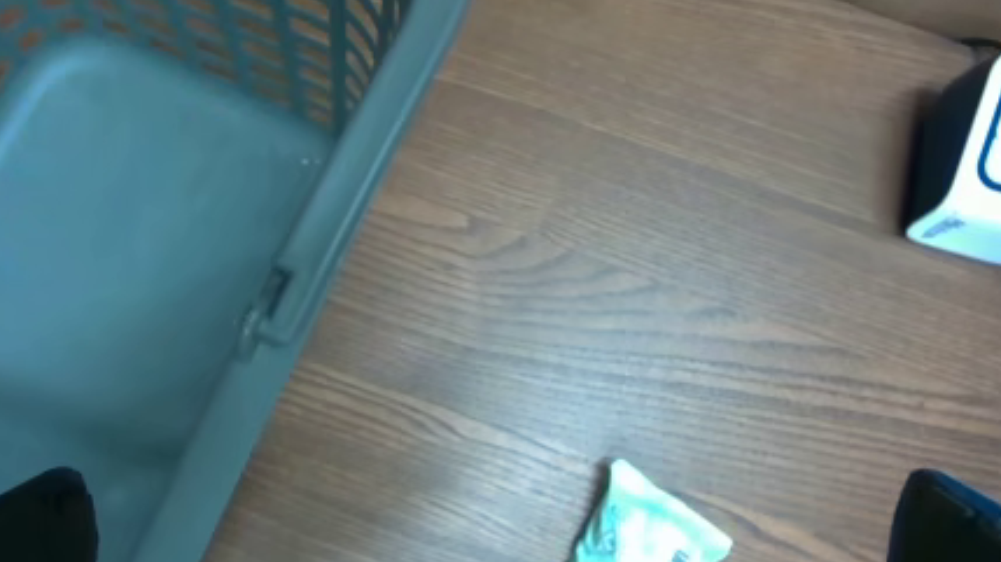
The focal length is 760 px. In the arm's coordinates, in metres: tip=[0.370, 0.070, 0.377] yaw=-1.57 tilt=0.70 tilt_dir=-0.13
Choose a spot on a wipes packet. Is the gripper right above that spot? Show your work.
Wipes packet: at (649, 546)
Where the gripper would land: (406, 448)
Offset right in the picture ≈ 0.142 m
Offset up in the picture ≈ -0.054 m
Picture right, in the arm's axes = (cos(yaw), sin(yaw)) = (cos(-1.57), sin(-1.57)) = (0.001, -1.000)
Picture up, in the arm's axes = (-sin(yaw), cos(yaw)) = (1.000, 0.001)
Move = offset right × picture right + offset up × picture up = 0.142 × (0.001, -1.000) + (-0.054) × (1.000, 0.001) = (-0.054, -0.142) m
Target = tip + move = (0.370, 0.070) + (-0.054, -0.142) = (0.316, -0.072) m
Length of the move = √((-0.054)² + (-0.142)²) = 0.152 m
Lined up (within 0.02 m)? 0.152 ≥ 0.02, so no
